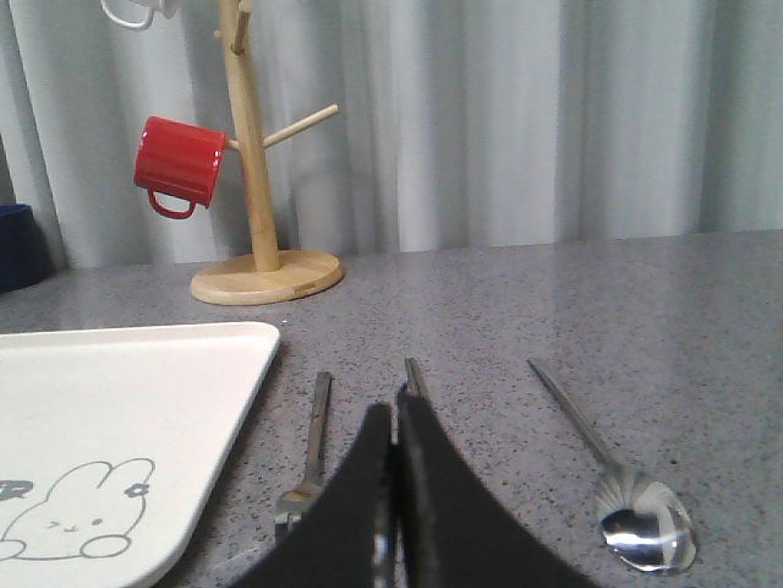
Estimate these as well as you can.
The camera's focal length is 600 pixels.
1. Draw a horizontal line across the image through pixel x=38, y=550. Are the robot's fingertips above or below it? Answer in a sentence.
In the image, the robot's fingertips are above pixel x=38, y=550.
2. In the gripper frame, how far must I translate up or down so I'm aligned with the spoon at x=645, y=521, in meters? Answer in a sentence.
In the gripper's frame, the vertical correction needed to align with the spoon at x=645, y=521 is 0.105 meters down.
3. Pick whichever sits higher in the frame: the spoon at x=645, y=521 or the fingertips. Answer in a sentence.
The fingertips are higher in the frame.
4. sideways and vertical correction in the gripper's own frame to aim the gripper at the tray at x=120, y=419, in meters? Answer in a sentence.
Aligning the claw with the tray at x=120, y=419 in the tool frame takes 0.163 meters left and 0.132 meters down.
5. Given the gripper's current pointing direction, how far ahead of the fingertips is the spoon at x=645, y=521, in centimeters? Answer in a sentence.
The fingertips would draw level with the spoon at x=645, y=521 after a forward move of 9.7 centimeters.
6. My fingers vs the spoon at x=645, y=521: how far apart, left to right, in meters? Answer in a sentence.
Compared with the fingertips, the spoon at x=645, y=521 sits off to the side by 0.100 meters right.
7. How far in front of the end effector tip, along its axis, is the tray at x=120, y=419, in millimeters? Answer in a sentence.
The forward distance from the fingertips along the gripper's axis to the tray at x=120, y=419 is 208 millimeters.
